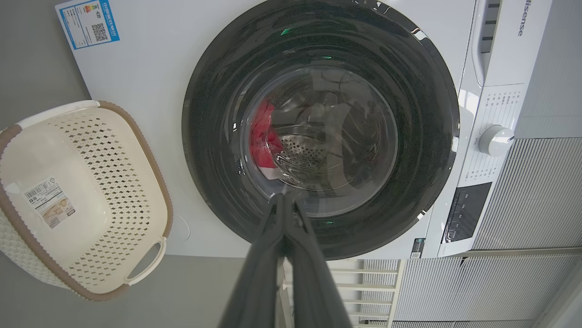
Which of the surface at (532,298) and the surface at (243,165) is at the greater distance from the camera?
the surface at (532,298)
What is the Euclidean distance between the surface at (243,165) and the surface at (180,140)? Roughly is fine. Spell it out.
thirteen centimetres
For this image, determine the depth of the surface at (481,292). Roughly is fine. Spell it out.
one hundred forty-five centimetres
